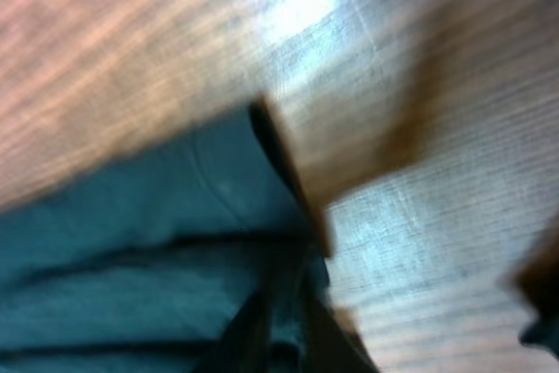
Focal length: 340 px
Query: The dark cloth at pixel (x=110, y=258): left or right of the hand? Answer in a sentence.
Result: The answer is left.
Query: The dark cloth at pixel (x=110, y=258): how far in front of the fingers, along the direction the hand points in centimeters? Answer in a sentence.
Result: That'd be 5.0 centimeters.
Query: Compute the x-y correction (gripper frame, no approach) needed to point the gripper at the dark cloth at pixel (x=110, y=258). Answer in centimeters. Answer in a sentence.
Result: Move 7.7 centimeters to the left and 2.1 centimeters down.
